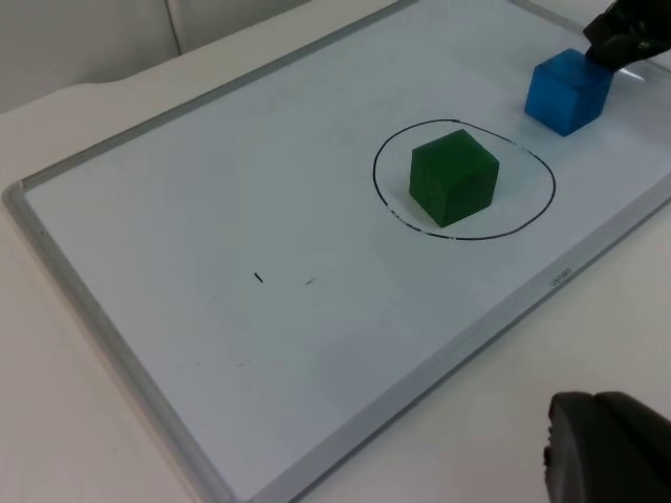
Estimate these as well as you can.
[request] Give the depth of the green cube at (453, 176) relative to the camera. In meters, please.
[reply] 0.494 m
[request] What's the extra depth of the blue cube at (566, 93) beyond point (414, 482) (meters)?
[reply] 0.188 m
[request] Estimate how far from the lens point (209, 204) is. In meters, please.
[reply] 0.559 m
